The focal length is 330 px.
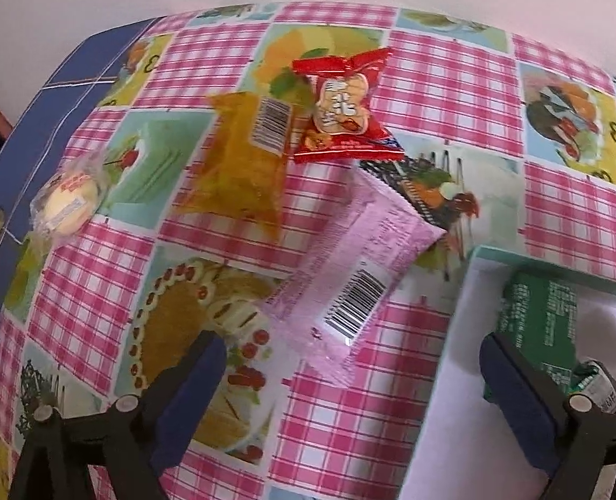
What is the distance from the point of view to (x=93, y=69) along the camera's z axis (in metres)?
0.356

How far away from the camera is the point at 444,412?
153mm

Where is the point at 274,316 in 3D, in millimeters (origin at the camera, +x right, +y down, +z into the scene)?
(-17, 34, 168)

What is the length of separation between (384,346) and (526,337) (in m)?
0.078

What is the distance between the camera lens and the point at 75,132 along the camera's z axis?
298 mm

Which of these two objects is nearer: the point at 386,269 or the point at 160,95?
the point at 386,269

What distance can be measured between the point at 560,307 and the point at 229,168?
0.197 m

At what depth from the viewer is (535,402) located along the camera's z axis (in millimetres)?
65

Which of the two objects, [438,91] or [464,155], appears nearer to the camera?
[464,155]

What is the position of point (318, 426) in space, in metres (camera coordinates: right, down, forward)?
(0.003, 0.098, 0.165)

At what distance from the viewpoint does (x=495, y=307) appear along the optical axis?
0.548 ft

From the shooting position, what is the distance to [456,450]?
0.144 metres

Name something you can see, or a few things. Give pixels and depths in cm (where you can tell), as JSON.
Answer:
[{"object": "yellow pack", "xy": [244, 164], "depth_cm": 18.2}, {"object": "green pack", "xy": [540, 321], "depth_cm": 13.4}, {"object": "red pack", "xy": [346, 111], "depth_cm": 18.6}, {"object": "teal-rimmed white box", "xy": [465, 288]}, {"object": "round cake", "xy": [66, 202], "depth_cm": 20.3}, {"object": "pink snack pack", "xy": [357, 283], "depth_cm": 15.8}]

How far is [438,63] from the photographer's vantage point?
9.40 inches

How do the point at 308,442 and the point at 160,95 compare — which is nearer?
the point at 308,442

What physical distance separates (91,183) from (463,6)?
0.382m

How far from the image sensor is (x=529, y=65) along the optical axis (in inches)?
8.86

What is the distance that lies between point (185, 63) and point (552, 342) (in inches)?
15.37
